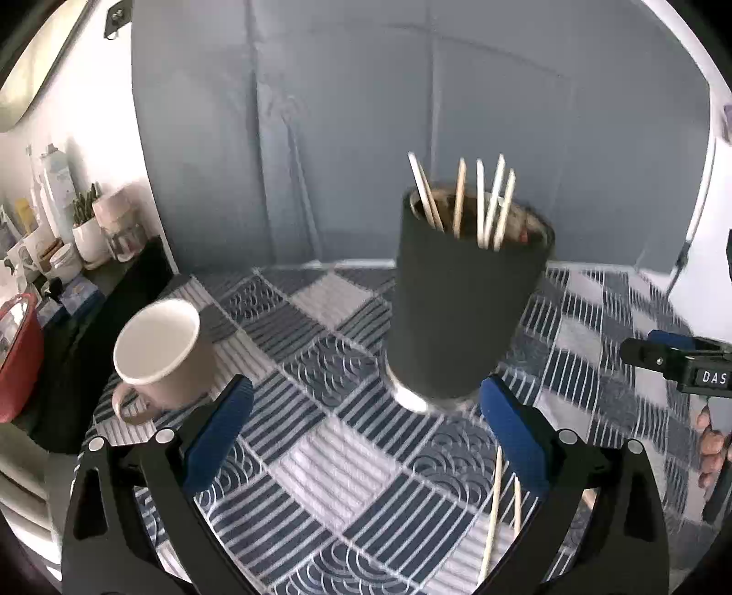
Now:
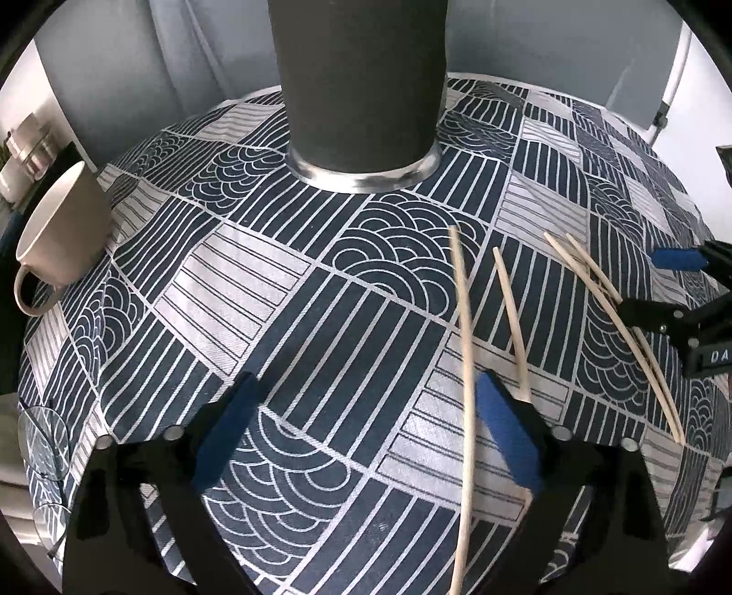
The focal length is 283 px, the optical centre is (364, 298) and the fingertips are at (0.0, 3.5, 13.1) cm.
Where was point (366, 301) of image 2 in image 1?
[431, 498]
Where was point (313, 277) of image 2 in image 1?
[400, 477]
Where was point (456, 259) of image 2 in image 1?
[496, 475]
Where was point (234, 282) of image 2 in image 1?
[343, 470]
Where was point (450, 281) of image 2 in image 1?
[484, 488]
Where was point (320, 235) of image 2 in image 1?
[407, 447]
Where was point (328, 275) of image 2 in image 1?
[410, 477]
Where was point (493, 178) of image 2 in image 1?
[527, 398]
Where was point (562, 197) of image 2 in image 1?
[574, 407]
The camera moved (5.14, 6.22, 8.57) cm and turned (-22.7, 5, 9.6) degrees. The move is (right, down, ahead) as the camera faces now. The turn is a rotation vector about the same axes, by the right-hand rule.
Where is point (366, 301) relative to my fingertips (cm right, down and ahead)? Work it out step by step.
Match in image 1: (431, 498)
Lens distortion: too large to triangulate
Estimated depth ~ 13.6 cm
Right of the camera = (x - centre x) * depth / focal length = (366 - 364) * 13.6 / 283 = 0.1 cm
Down from the camera = (y - centre y) * depth / focal length = (301 - 298) * 13.6 / 283 = 0.1 cm
From the fingertips = (right, down, depth) - fingertips = (0.1, 0.1, 13.6) - (0.0, 3.5, 13.1) = (0.1, -3.4, 0.5) cm
If I closed now, would that point be between the fingertips? no
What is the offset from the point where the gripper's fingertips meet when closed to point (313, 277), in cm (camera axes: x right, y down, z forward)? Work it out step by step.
Match in image 1: (400, 477)
Lens distortion: too large to triangulate
Estimated depth ~ 14.2 cm
Right of the camera = (x - centre x) * depth / focal length = (313 - 364) * 14.2 / 283 = -2.6 cm
Down from the camera = (y - centre y) * depth / focal length = (277 - 298) * 14.2 / 283 = -1.1 cm
From the fingertips = (right, down, depth) - fingertips = (-2.6, -1.1, 14.2) - (0.0, 3.5, 13.1) = (-2.6, -4.6, 1.1) cm
If I closed now, would that point be between the fingertips? no
